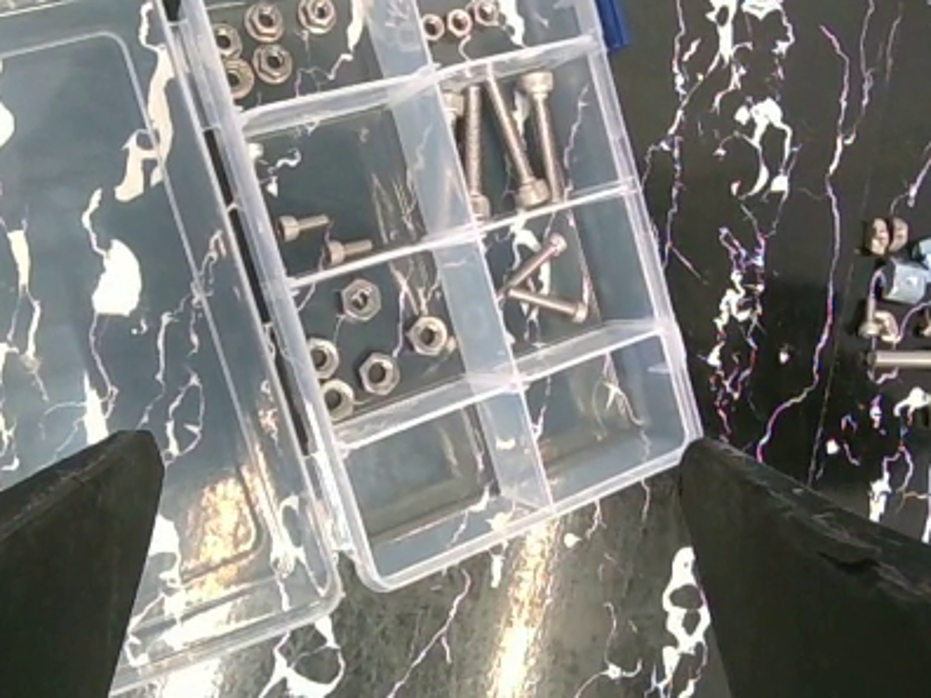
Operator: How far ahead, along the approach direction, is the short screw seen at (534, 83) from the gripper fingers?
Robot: 20.7 cm
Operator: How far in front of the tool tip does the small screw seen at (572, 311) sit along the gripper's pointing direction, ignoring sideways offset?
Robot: 15.6 cm
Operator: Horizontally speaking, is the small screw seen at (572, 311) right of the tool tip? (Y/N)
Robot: Y
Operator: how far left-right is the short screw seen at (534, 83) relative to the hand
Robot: right by 3.8 cm
